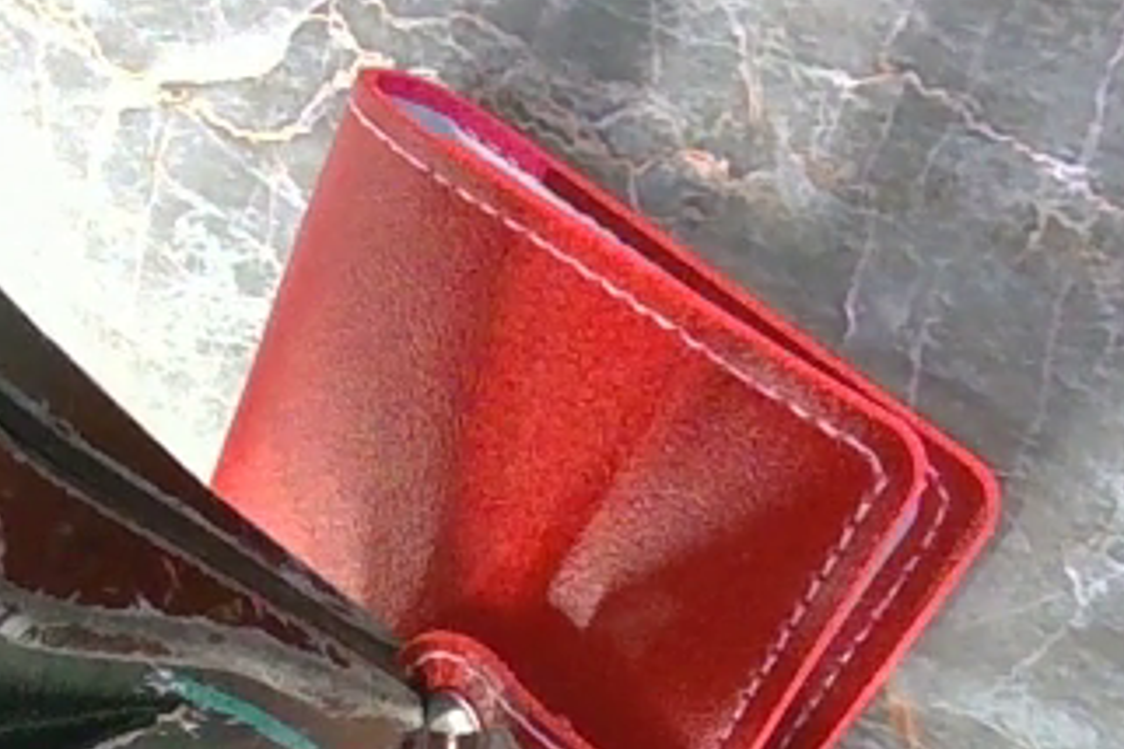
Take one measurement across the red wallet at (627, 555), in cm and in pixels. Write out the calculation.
Actual size ≈ 7.6 cm
Endpoints: (277, 305), (852, 716)
Size in the image = sqrt((852 - 277)^2 + (716 - 305)^2) = 707 px
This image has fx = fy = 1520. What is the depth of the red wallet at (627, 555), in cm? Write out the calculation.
Depth = focal length * actual size / size in the image = 1520 * 7.6 / 707 = 16.3 cm
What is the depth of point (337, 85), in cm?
17.4
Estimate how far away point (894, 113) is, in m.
0.138
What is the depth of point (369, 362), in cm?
16.3
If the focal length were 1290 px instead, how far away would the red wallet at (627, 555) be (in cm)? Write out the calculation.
Depth = focal length * actual size / size in the image = 1290 * 7.6 / 707 = 13.9 cm
